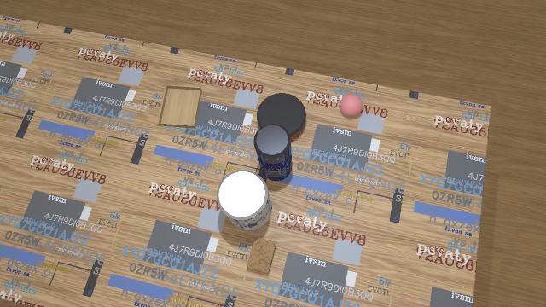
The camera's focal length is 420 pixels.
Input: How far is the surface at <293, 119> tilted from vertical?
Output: 90°
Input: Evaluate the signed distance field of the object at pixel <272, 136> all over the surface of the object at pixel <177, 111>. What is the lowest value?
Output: 0.14m
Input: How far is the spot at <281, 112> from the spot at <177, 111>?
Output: 0.20m
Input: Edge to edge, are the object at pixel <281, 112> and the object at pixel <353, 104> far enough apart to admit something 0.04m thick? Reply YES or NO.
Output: YES
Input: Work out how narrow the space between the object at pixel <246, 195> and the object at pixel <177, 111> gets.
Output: 0.14m
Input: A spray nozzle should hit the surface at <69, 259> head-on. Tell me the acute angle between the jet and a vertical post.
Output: 0°
